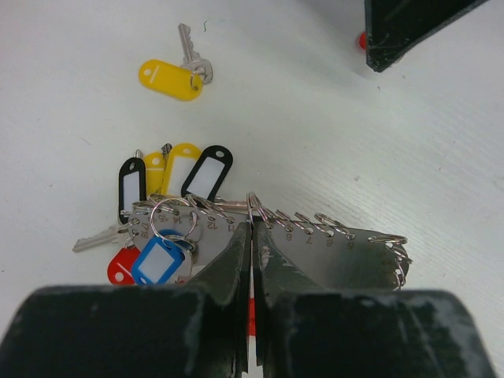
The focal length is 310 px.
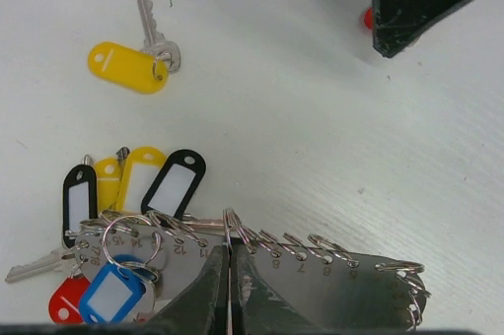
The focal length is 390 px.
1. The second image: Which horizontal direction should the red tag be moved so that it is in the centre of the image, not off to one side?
right
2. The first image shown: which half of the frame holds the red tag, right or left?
left
